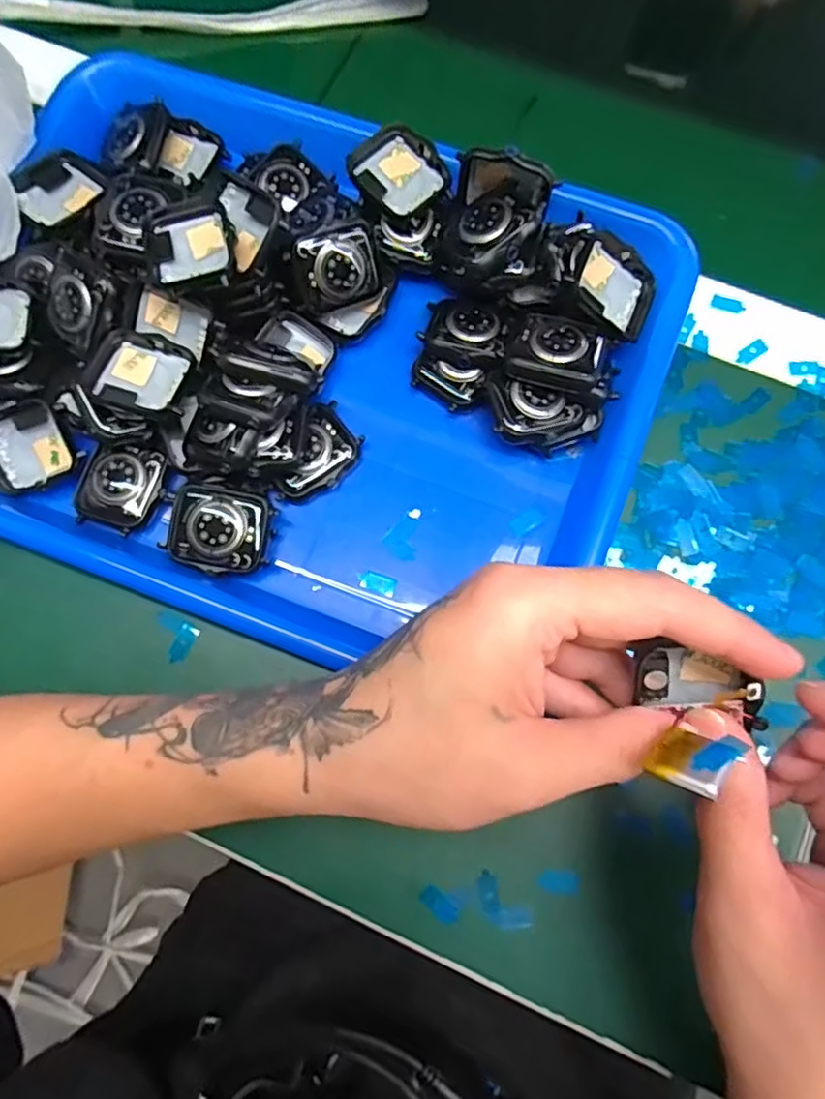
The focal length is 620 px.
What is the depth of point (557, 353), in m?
0.270
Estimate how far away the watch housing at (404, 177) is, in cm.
29.2
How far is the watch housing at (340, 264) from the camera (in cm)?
29.0
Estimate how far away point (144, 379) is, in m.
0.273
